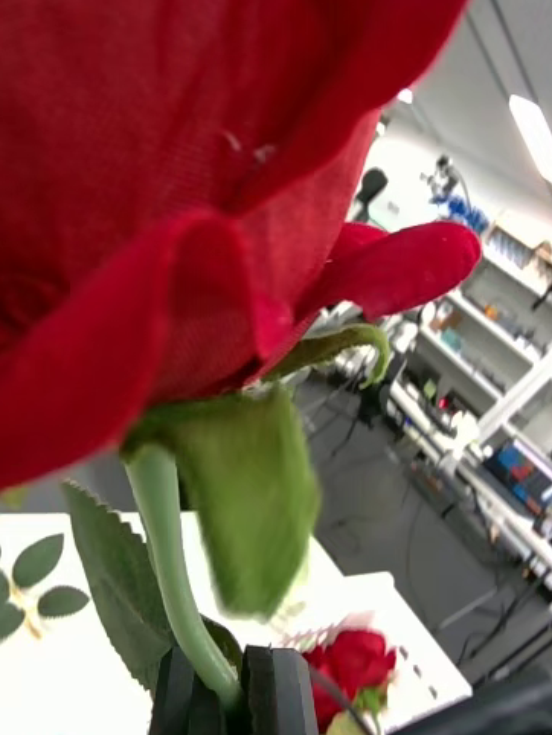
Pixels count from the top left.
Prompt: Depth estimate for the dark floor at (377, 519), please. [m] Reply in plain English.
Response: About 3.63 metres from the camera.

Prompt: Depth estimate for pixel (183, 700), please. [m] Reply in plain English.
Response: About 0.09 metres from the camera.

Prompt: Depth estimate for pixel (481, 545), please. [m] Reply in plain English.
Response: About 4.21 metres from the camera.

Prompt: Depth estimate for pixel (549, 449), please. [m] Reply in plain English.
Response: About 5.20 metres from the camera.

